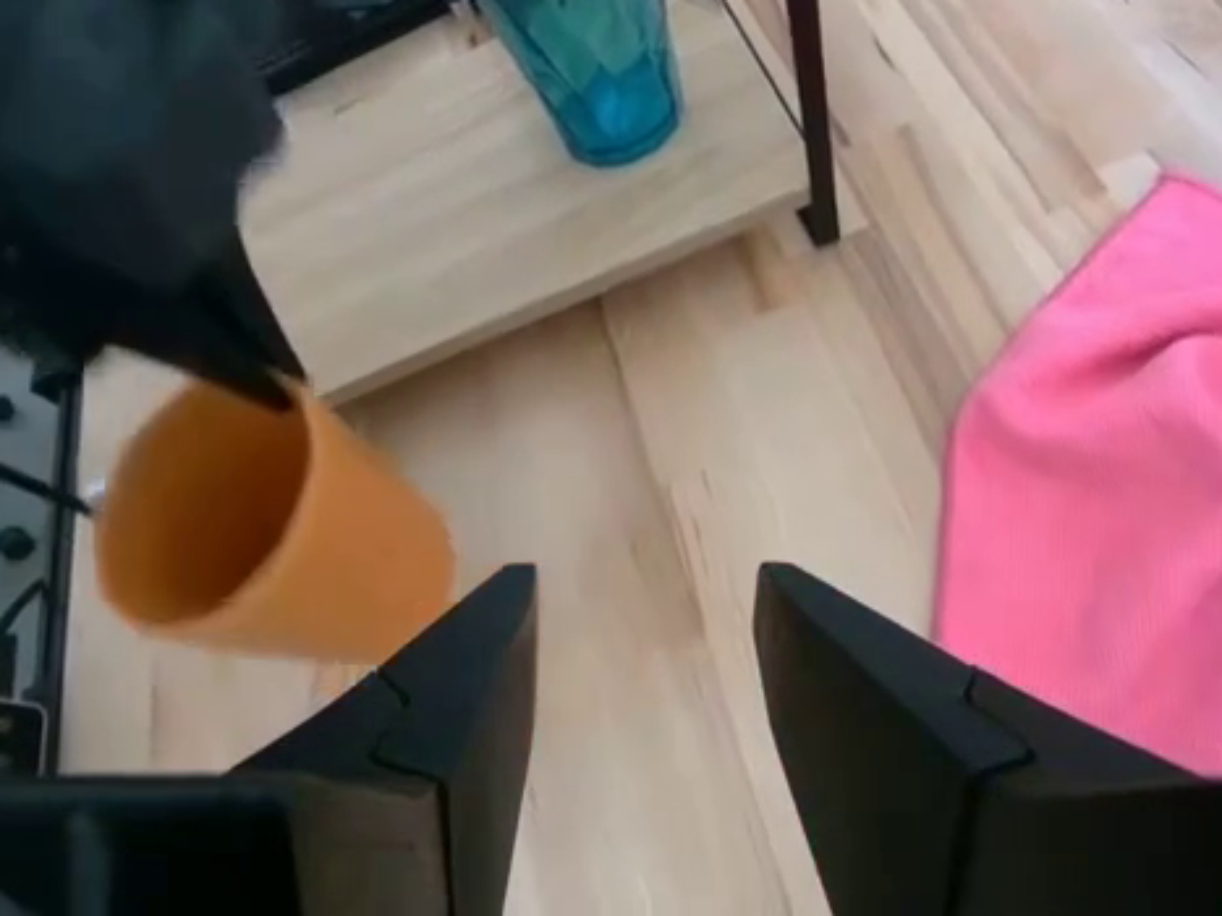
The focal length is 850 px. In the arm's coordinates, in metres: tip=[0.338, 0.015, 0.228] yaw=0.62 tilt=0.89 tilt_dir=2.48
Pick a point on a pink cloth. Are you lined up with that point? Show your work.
Pink cloth: pixel (1181, 540)
Where the gripper would land, going straight down: (825, 789)
Offset right in the image ≈ 0.129 m
Offset up in the image ≈ 0.072 m
Image right, in the arm's axes = (cos(yaw), sin(yaw)) = (cos(0.62), sin(0.62)) = (0.814, 0.581)
Image up, in the arm's axes = (-sin(yaw), cos(yaw)) = (-0.581, 0.814)
Move = offset right × image right + offset up × image up = 0.129 × (0.814, 0.581) + 0.072 × (-0.581, 0.814) = (0.063, 0.134) m
Goal = tip + move = (0.338, 0.015) + (0.063, 0.134) = (0.401, 0.149) m
Length of the move = √(0.063² + 0.134²) = 0.148 m
Lined up (within 0.02 m)? 0.148 ≥ 0.02, so no
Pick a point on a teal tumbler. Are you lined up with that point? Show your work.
Teal tumbler: pixel (576, 22)
Where the gripper would land, going straight down: (825, 789)
Offset right in the image ≈ -0.050 m
Offset up in the image ≈ 0.280 m
Image right, in the arm's axes = (cos(yaw), sin(yaw)) = (cos(0.62), sin(0.62)) = (0.814, 0.581)
Image up, in the arm's axes = (-sin(yaw), cos(yaw)) = (-0.581, 0.814)
Move = offset right × image right + offset up × image up = -0.050 × (0.814, 0.581) + 0.280 × (-0.581, 0.814) = (-0.203, 0.199) m
Goal = tip + move = (0.338, 0.015) + (-0.203, 0.199) = (0.135, 0.214) m
Length of the move = √((-0.203)² + 0.199²) = 0.284 m
Lined up (within 0.02 m)? 0.284 ≥ 0.02, so no
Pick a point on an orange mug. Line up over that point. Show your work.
Orange mug: pixel (215, 511)
Where the gripper would land, going straight down: (825, 789)
Offset right in the image ≈ -0.187 m
Offset up in the image ≈ 0.086 m
Image right, in the arm's axes = (cos(yaw), sin(yaw)) = (cos(0.62), sin(0.62)) = (0.814, 0.581)
Image up, in the arm's axes = (-sin(yaw), cos(yaw)) = (-0.581, 0.814)
Move = offset right × image right + offset up × image up = -0.187 × (0.814, 0.581) + 0.086 × (-0.581, 0.814) = (-0.202, -0.039) m
Goal = tip + move = (0.338, 0.015) + (-0.202, -0.039) = (0.136, -0.024) m
Length of the move = √((-0.202)² + (-0.039)²) = 0.206 m
Already lined up (within 0.02 m)? 0.206 ≥ 0.02, so no
